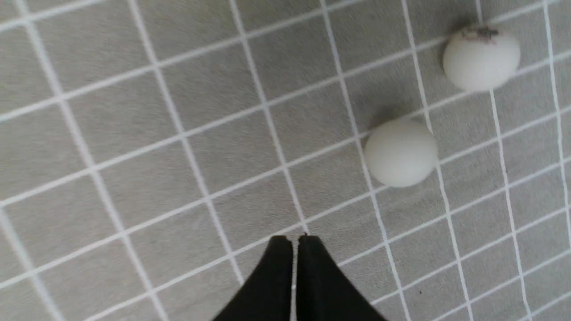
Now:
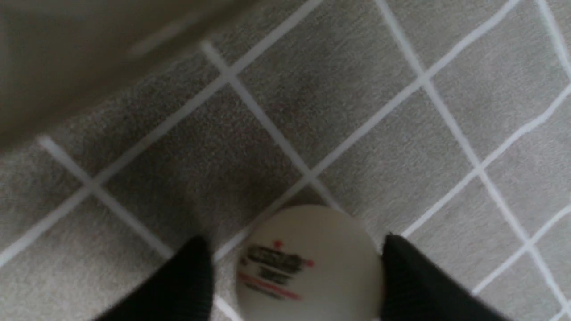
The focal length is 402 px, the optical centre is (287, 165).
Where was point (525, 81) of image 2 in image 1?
out of view
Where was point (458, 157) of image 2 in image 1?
[545, 42]
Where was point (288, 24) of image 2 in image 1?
out of view
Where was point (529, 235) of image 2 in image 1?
[560, 105]
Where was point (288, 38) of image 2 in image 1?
out of view
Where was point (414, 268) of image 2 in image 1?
on the gripper
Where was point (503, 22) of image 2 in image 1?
out of view
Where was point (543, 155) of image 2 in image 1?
out of view
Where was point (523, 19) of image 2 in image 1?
out of view
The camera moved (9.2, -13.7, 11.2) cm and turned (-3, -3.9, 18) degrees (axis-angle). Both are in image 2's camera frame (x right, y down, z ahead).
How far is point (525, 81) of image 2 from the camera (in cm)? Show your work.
In image 1: out of view, so can't triangulate
Depth by eye: about 12.9 cm
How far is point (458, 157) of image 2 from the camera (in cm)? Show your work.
In image 1: (545, 42)
Lens distortion: small
With the camera's turn undone = (545, 42) rotated by (3, 3.9, -18) degrees = (533, -71)
Shift in y = -71 - 157 = -228 px
Pixels from centre = -71 - 165 = -236 px
Depth = (focal length * move down - pixels from centre * move ahead) / shift = (402 * (-13.7) - (-236) * 11.2) / (-228) = (-5507.4 - (-2643.2)) / (-228) = -2864.2 / (-228) = 12.6 cm
